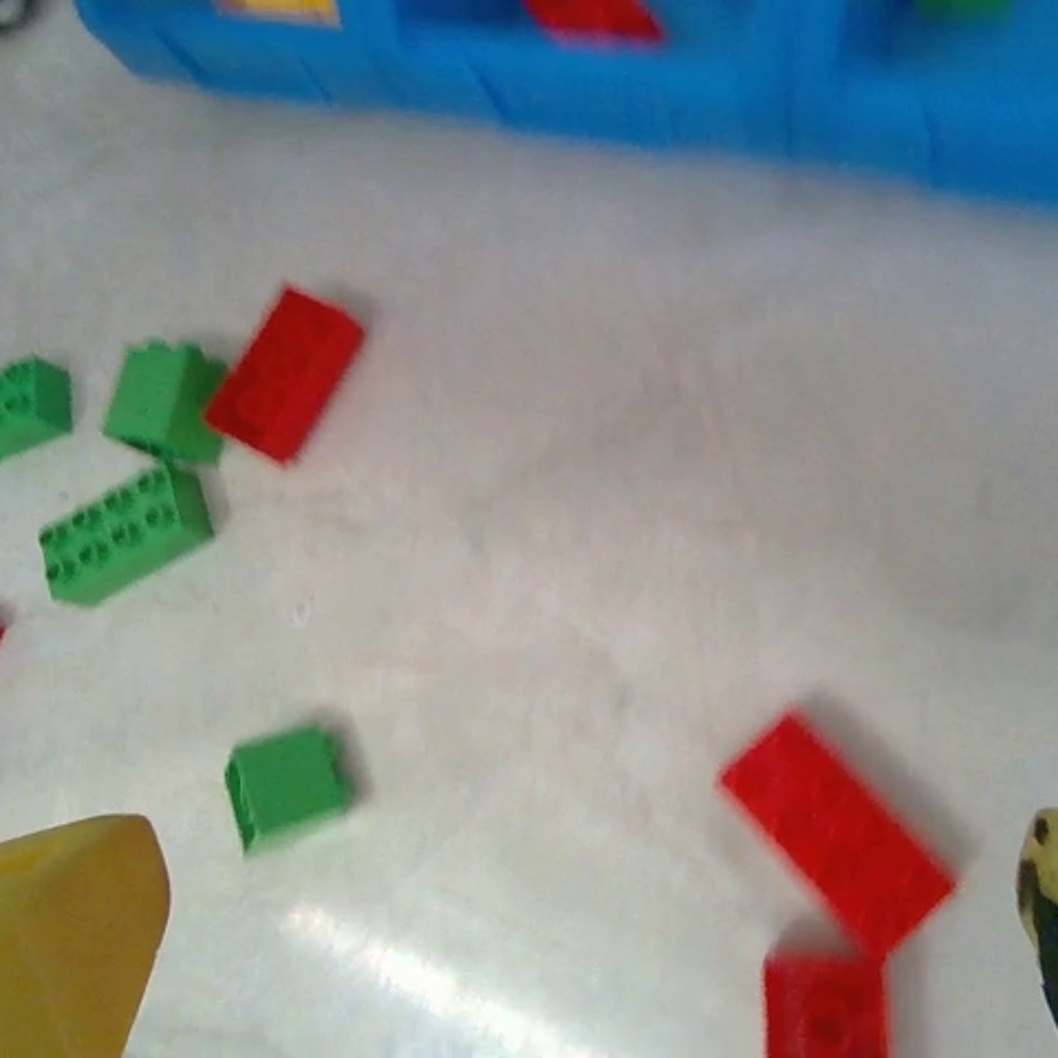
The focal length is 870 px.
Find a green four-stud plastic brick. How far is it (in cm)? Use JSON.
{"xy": [285, 781], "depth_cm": 28.5}
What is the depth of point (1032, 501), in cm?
26.1
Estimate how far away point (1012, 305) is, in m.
0.278
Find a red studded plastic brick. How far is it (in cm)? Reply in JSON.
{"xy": [270, 402], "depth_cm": 32.7}
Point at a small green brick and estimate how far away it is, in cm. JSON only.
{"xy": [16, 406], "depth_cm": 36.8}
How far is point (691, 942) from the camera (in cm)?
25.7
